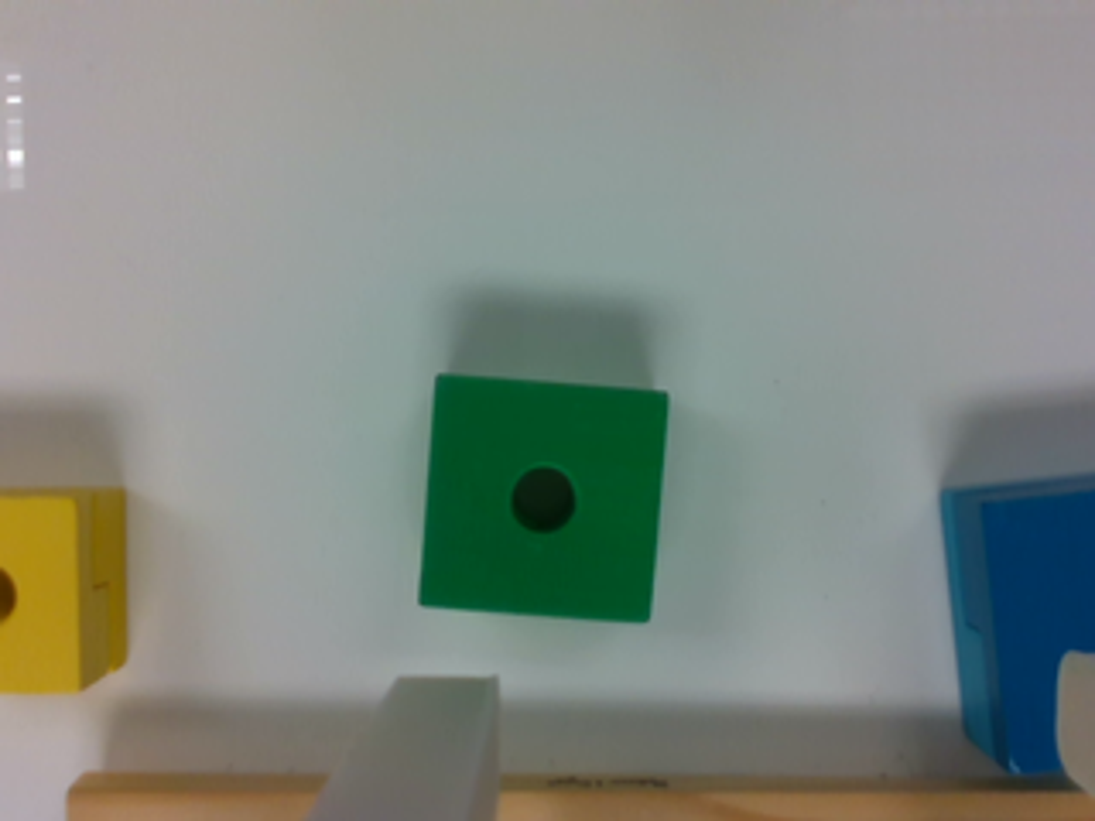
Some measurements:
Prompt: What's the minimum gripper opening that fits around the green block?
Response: 2.3 inches.

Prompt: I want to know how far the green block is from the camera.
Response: 10.9 inches.

